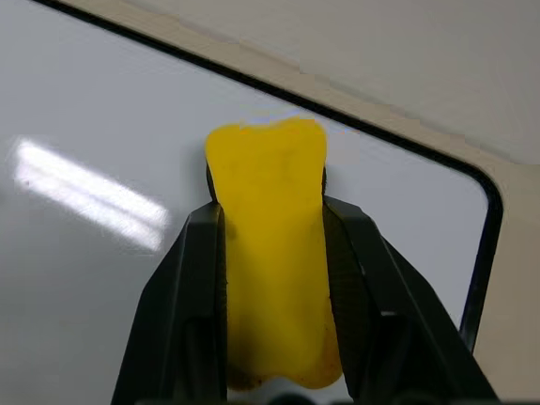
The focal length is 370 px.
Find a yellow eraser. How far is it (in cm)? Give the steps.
Pixel: (265, 167)
Edges: (264, 126), (281, 375)
Apparent span = √((281 − 264)² + (375 − 126)²) = 250 px
Actual span ≈ 6.5 cm
Distance from the camera = focal length × actual span / apparent span = 370 × 6.5 / 250 = 9.6 cm
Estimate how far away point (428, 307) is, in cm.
6.5
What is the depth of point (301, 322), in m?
0.09
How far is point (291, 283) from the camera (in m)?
0.09
